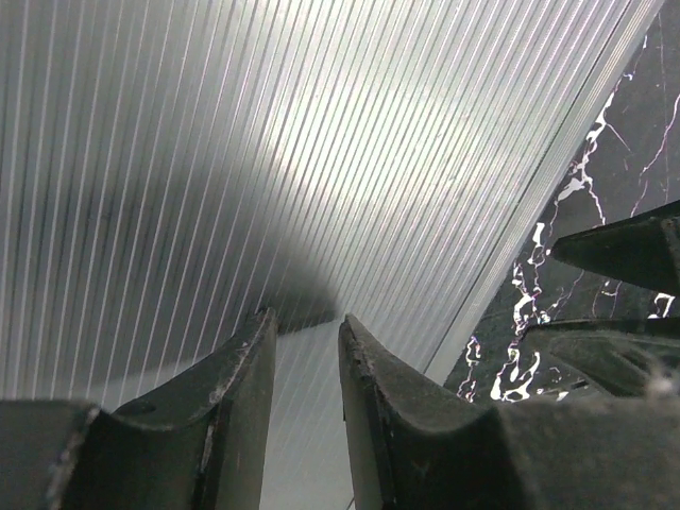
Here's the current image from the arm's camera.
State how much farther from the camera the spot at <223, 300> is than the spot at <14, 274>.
Around 2.4 centimeters deeper.
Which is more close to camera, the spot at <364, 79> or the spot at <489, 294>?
The spot at <364, 79> is closer to the camera.
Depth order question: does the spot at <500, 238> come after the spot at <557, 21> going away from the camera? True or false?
true
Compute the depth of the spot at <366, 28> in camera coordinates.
Roughly 11.6 centimeters.
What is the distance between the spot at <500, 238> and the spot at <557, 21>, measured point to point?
About 6.8 centimeters.
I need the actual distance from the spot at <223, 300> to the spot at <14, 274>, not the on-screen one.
The distance is about 5.6 centimeters.
